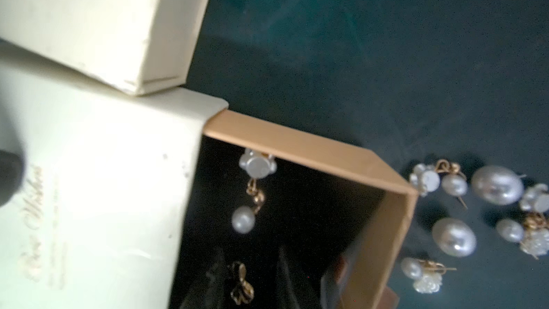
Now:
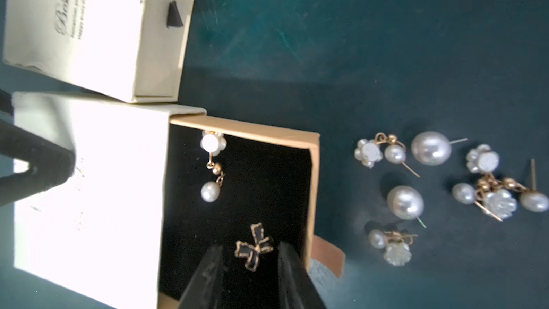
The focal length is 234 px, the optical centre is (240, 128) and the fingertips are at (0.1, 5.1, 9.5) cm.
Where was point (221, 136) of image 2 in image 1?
[272, 158]
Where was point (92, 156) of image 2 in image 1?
[61, 168]
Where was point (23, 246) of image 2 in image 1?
out of view
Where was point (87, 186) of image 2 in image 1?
[52, 211]
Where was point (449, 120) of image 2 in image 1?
[516, 154]
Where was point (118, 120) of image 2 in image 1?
[113, 119]
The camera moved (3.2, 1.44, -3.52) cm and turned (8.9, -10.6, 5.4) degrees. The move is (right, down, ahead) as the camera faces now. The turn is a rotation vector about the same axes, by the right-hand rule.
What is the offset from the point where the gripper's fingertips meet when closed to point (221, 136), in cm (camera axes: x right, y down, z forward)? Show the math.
Same point in image 1: (272, 158)
Lens distortion: small
Corrected for the turn = (272, 158) rotated by (-8.9, 10.6, -5.4) degrees = (324, 193)
Disparity in x = 324 - 221 = 103 px
Pixels from centre = 324 - 240 = 84 px
Depth = (focal length * move right - pixels from centre * move ahead) / disparity = (234 * 3.2 - 84 * (-3.52)) / 103 = (748.8 - (-295.68)) / 103 = 1044.48 / 103 = 10.1 cm
Right of the camera = (x - centre x) * depth / focal length = (221 - 240) * 10.1 / 234 = -0.8 cm
Down from the camera = (y - centre y) * depth / focal length = (136 - 128) * 10.1 / 234 = 0.3 cm
Offset = (right, down, depth) - fingertips = (-0.8, 0.3, 10.1) - (0.1, 5.1, 9.5) = (-0.9, -4.8, 0.6) cm
Would the fingertips close on that exact spot? no
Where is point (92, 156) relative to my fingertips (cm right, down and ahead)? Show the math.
Same point in image 1: (61, 168)
Lens distortion: small
Corrected for the turn = (61, 168) rotated by (-8.9, 10.6, -5.4) degrees = (122, 214)
Disparity in y = 214 - 156 = 58 px
Pixels from centre = 214 - 128 = 86 px
Depth = (focal length * move down - pixels from centre * move ahead) / disparity = (234 * 1.44 - 86 * (-3.52)) / 58 = (336.96 - (-302.72)) / 58 = 639.68 / 58 = 11.0 cm
Right of the camera = (x - centre x) * depth / focal length = (92 - 240) * 11.0 / 234 = -7.0 cm
Down from the camera = (y - centre y) * depth / focal length = (156 - 128) * 11.0 / 234 = 1.3 cm
Offset = (right, down, depth) - fingertips = (-7.0, 1.3, 11.0) - (0.1, 5.1, 9.5) = (-7.1, -3.8, 1.5) cm
Would the fingertips close on that exact spot? no
